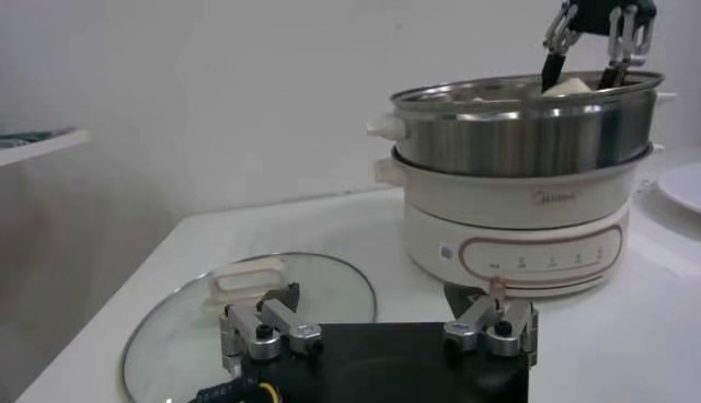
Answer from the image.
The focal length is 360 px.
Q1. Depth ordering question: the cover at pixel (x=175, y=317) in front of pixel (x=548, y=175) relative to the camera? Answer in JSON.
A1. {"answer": false}

